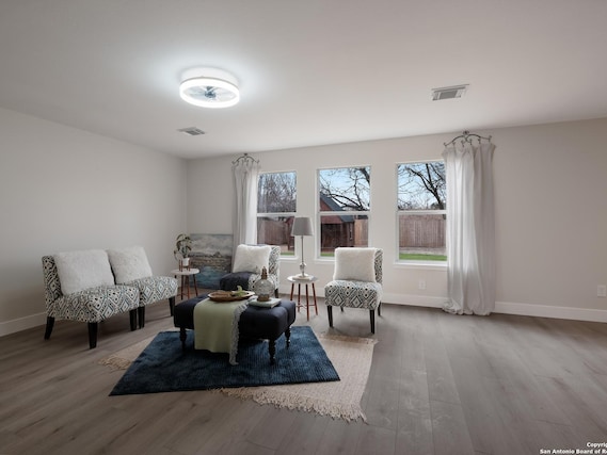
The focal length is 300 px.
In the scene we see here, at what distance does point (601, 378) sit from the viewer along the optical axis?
2.45 metres

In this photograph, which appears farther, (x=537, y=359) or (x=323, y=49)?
(x=537, y=359)

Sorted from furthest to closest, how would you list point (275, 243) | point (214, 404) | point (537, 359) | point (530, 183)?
point (275, 243) > point (530, 183) > point (537, 359) > point (214, 404)

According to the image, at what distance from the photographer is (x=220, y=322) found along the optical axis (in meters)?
2.62

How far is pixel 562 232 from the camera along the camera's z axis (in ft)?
13.1

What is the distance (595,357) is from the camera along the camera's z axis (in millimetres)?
2836

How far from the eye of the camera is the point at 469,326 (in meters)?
3.66

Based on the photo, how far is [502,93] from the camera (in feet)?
10.1

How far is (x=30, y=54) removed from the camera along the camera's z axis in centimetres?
220

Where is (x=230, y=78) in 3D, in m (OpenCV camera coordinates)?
(-0.64, -1.31, 2.61)

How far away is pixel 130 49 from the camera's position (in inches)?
85.4

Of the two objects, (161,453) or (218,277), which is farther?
(218,277)

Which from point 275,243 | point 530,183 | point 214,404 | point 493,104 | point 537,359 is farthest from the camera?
point 275,243

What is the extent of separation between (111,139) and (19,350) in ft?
9.79

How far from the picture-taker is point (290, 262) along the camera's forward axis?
521cm

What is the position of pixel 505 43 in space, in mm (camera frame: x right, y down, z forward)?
(1446, -1331, 2236)

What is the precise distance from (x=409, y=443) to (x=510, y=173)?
3.82 m

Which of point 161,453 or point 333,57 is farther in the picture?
point 333,57

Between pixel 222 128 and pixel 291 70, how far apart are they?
1791mm

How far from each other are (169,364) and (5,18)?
269cm

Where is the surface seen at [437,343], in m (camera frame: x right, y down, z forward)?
(1.36, 1.18, 3.12)

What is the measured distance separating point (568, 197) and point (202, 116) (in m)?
4.70

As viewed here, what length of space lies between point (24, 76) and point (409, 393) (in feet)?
13.4
